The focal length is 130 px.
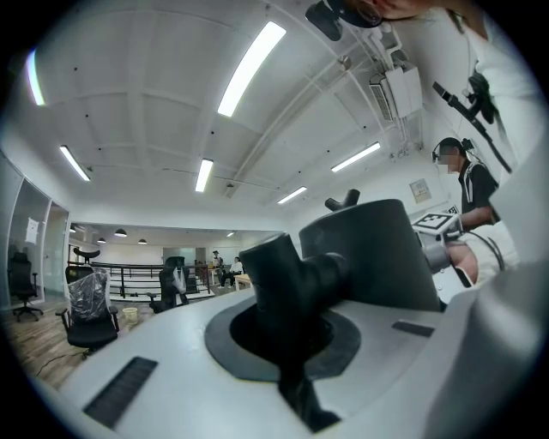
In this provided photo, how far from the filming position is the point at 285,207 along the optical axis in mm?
6229

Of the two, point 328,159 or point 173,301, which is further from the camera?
point 328,159

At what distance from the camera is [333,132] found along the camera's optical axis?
249.2 cm

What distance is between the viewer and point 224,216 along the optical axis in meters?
4.51

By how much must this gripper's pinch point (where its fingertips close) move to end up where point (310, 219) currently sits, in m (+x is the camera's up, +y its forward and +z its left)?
(0.105, 5.079, -1.399)

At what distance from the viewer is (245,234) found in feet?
21.39

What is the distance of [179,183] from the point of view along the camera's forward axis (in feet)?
12.17

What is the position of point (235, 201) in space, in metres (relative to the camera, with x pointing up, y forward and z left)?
(0.725, 4.912, 1.580)

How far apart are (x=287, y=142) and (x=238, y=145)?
121.3cm

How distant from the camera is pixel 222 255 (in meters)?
5.73

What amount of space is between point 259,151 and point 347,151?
2357 millimetres

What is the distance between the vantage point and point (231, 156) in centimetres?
314.8

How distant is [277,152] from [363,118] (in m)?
2.16

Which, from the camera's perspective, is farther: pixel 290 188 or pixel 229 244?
pixel 229 244

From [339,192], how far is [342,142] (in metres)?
1.80

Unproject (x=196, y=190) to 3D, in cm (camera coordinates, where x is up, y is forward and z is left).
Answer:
(76.5, 299.1, 203.4)

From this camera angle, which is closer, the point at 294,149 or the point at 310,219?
the point at 294,149

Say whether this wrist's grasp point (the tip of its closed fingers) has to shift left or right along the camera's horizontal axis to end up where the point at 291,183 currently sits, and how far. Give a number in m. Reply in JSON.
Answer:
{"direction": "right", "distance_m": 0.534}

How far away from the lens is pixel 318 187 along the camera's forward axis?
15.223 feet

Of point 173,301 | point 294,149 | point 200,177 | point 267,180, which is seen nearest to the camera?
point 173,301

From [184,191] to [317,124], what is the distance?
4.37 metres

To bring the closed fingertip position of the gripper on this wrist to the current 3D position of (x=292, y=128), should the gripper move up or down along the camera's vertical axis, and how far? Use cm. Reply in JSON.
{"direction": "up", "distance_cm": 203.5}

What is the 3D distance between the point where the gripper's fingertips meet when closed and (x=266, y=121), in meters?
3.03

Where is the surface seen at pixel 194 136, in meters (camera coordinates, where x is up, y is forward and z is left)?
(1.919, 2.364, 1.863)

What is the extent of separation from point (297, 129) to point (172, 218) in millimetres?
4276

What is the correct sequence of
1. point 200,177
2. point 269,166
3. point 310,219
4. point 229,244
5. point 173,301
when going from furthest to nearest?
point 229,244 > point 310,219 > point 269,166 > point 200,177 > point 173,301

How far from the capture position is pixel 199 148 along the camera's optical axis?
2.70m
